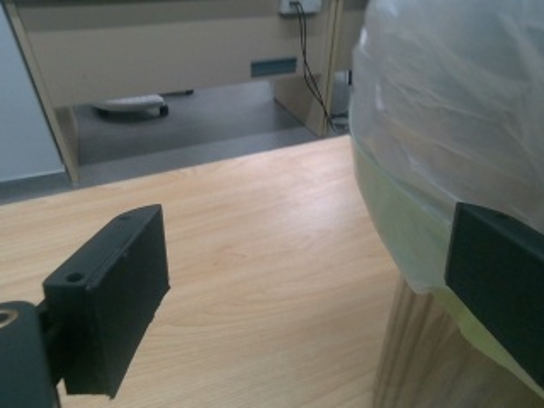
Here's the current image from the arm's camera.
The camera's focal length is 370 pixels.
The range from the camera to pixel column 53, row 136 is 137.2 centimetres.
In this image, the depth of pixel column 495, row 262 is roughly 8.0 centimetres.
Pixel column 45, row 147 and pixel column 19, row 293 sit about 125.9 centimetres from each other.
Of pixel column 274, row 233 and pixel column 147, row 165, the shallower in depth is pixel column 274, row 233.
Relative to the camera, pixel column 45, row 147 sits at a depth of 137.1 centimetres.
Of the two, pixel column 19, row 293 and pixel column 252, row 383, the farther is pixel column 19, row 293.
